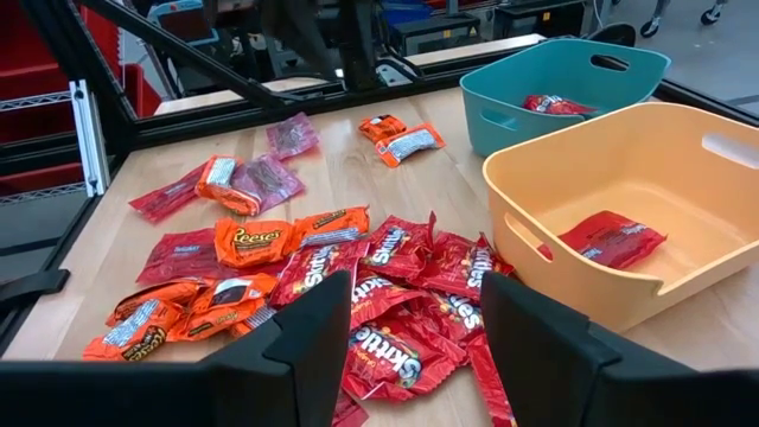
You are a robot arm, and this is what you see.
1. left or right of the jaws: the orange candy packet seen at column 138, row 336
Left, as far as I can tell.
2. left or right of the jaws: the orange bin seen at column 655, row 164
Right, as far as I can tell.
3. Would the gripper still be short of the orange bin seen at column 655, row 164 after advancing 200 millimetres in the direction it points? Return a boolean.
True
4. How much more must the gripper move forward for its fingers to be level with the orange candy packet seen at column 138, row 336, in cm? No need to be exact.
The orange candy packet seen at column 138, row 336 is 13 centimetres ahead.
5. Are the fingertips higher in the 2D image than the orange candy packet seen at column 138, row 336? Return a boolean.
True.
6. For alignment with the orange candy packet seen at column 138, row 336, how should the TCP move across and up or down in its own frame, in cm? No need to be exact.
The alignment correction needed for the orange candy packet seen at column 138, row 336 in the end effector's frame is 19 centimetres to the left and 12 centimetres down.
